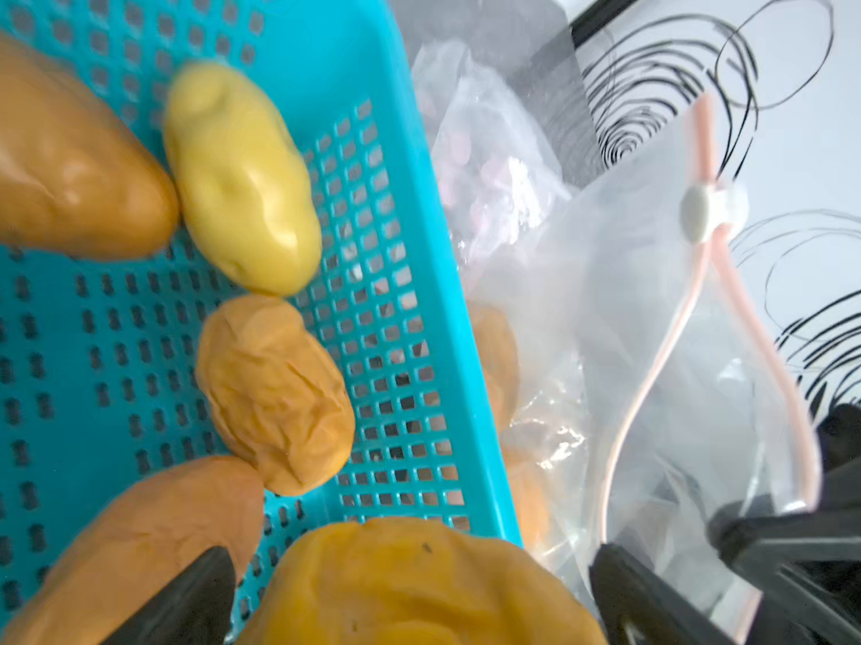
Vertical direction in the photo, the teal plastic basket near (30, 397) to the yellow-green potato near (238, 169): up.
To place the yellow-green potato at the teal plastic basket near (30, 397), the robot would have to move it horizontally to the left in the image.
